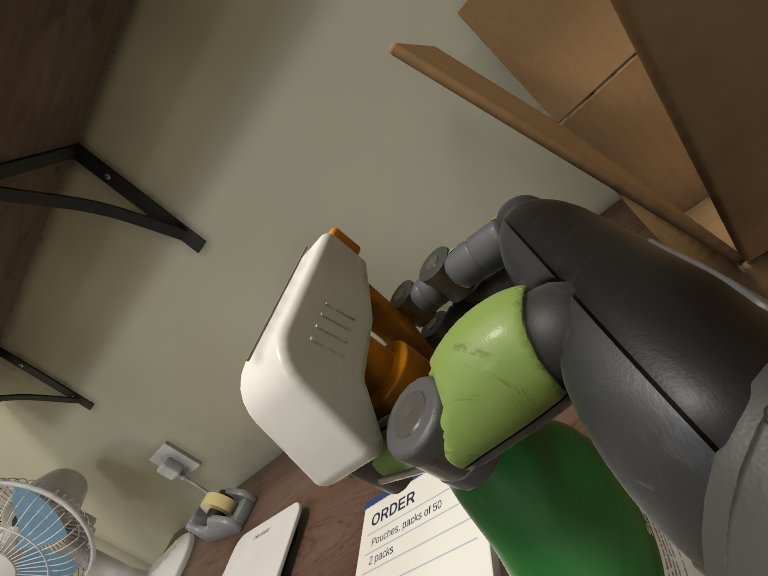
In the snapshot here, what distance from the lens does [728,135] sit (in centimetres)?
7.5

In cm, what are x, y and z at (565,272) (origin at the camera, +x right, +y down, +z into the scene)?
(3.9, -0.3, 8.8)

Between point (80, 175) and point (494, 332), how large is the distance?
2.059 feet

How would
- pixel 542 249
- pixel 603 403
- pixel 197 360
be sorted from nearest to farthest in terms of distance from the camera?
pixel 603 403 < pixel 542 249 < pixel 197 360

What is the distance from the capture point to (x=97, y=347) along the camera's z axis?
2.268ft

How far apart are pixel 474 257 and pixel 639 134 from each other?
0.863 feet

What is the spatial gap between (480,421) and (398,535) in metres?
0.316

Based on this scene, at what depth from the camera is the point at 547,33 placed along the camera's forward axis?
0.304 metres

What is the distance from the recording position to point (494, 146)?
1.418 ft

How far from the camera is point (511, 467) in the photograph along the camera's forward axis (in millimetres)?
141

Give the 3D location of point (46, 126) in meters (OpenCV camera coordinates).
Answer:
(-0.364, -0.174, 0.434)

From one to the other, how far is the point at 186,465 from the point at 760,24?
3.192 ft

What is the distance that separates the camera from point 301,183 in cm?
48.6

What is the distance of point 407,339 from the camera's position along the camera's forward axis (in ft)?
0.549

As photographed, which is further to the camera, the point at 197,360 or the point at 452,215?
the point at 197,360

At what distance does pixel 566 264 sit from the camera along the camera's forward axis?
0.089m

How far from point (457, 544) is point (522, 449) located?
0.193 metres

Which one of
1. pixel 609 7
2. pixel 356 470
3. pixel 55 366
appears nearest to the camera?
pixel 356 470

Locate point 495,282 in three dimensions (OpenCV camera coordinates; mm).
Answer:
(44, -2, 161)

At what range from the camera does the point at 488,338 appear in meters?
0.088

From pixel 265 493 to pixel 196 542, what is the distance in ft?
0.867

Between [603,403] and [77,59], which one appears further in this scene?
[77,59]

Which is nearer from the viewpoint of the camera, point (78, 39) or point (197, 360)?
point (78, 39)
